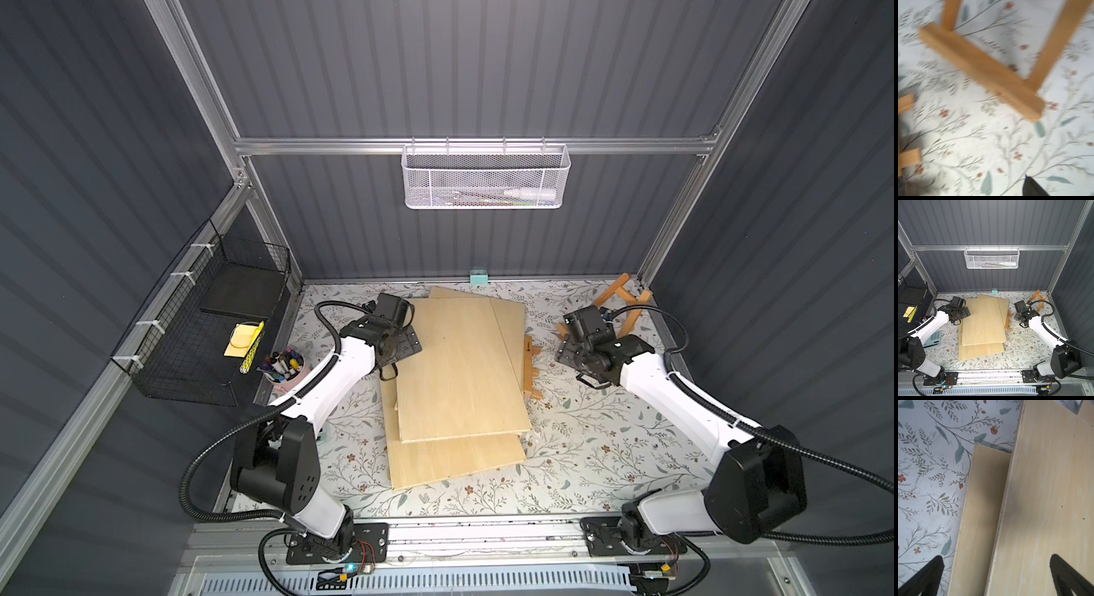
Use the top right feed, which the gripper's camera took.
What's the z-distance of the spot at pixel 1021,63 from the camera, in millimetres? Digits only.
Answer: 261
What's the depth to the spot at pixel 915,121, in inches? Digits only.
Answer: 9.2
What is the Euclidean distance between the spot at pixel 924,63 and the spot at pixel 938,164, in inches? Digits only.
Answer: 6.3
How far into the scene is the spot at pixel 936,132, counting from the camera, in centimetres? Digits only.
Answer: 23.5
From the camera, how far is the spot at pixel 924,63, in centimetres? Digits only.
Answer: 25.1
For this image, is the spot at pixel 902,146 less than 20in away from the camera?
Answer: Yes.
